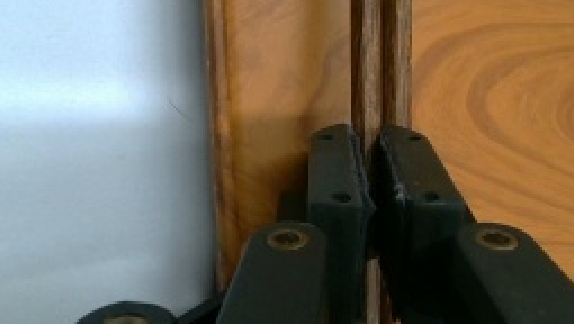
Query: Assess if the spot at pixel column 473, row 244 is at a larger distance from the camera than the spot at pixel column 147, row 109.
Result: Nope
Query: Assess if the spot at pixel column 435, row 291 is at a larger distance from the camera than the spot at pixel column 219, row 277.
Result: Nope
Query: How far away from the viewer does the spot at pixel column 100, row 86 sit? (in cm) Digits only.
Result: 9.3
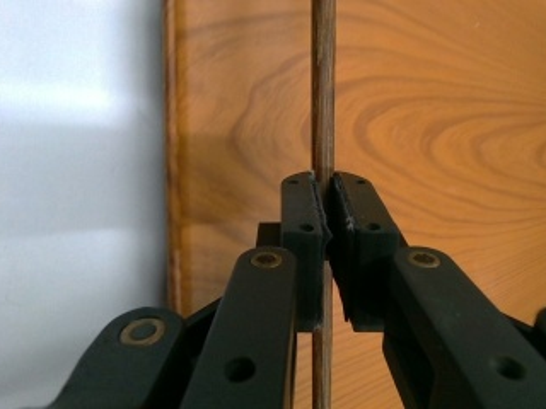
Query: Assess if the spot at pixel column 369, row 375 is at a larger distance from the camera than the spot at pixel column 482, row 108.
Result: Nope
Query: Assess if the spot at pixel column 507, row 77 is at a larger distance from the camera than the spot at pixel column 360, row 345.
Result: Yep
Query: How far away from the viewer does the spot at pixel column 29, row 166 sit? (in cm) Digits only.
Result: 9.6
